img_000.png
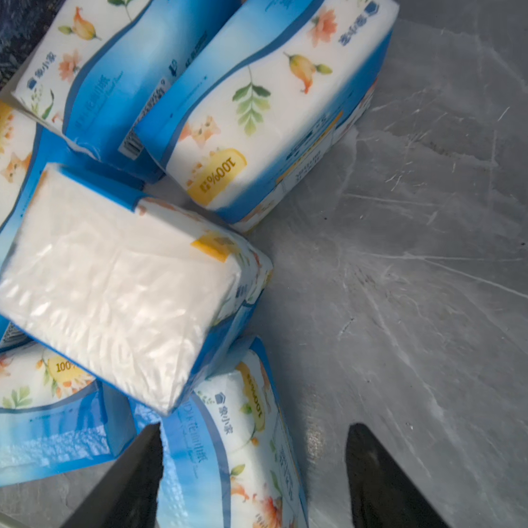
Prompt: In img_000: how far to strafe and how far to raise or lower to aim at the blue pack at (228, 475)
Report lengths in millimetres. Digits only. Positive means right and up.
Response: (-14, -72)

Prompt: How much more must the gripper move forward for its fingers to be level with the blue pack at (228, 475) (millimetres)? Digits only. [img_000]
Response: 34

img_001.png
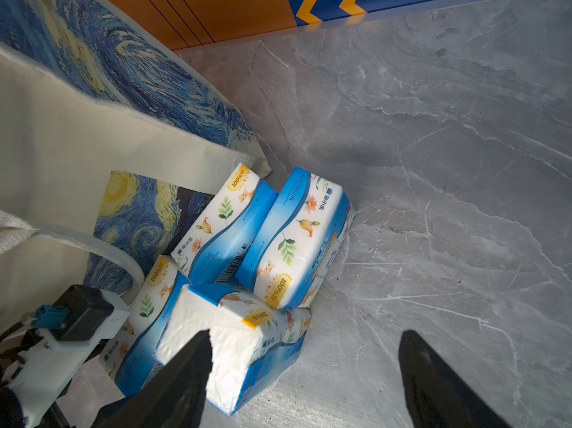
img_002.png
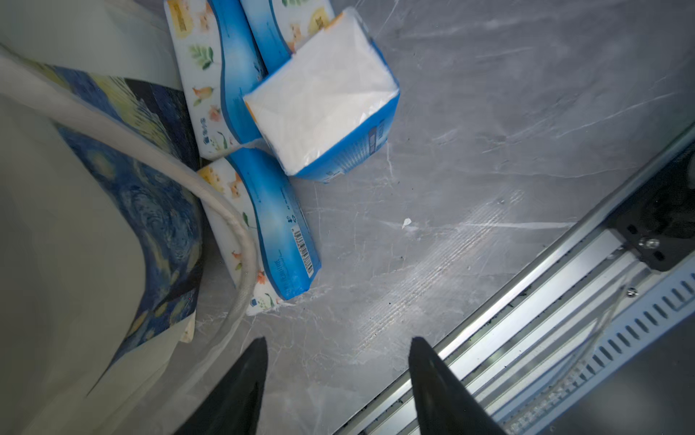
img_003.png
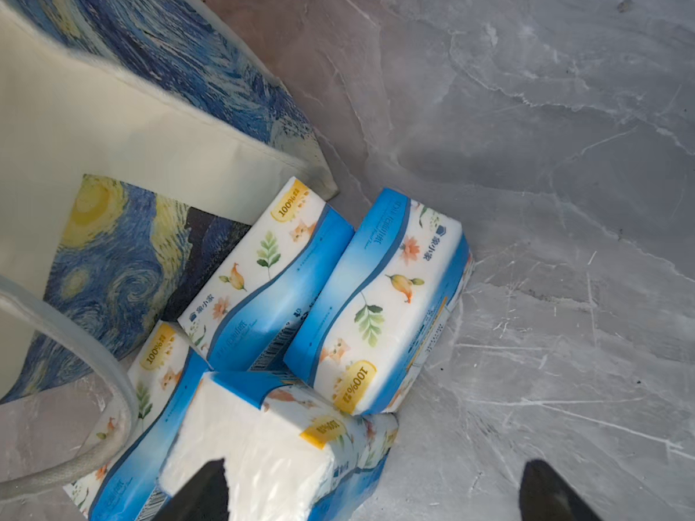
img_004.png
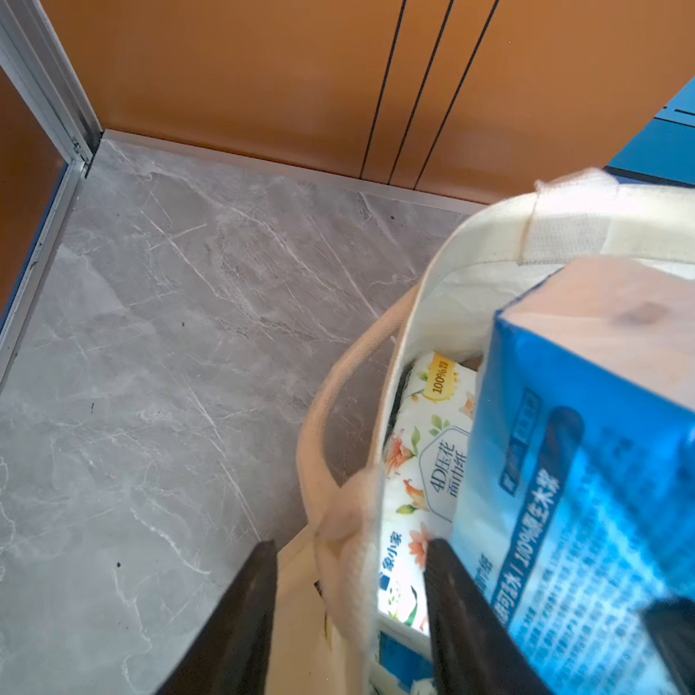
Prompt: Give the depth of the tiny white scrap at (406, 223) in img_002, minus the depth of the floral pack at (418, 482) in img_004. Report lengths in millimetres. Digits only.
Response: 100

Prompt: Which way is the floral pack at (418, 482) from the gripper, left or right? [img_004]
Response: right

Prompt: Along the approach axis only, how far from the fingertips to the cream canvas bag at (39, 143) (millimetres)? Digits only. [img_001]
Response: 112

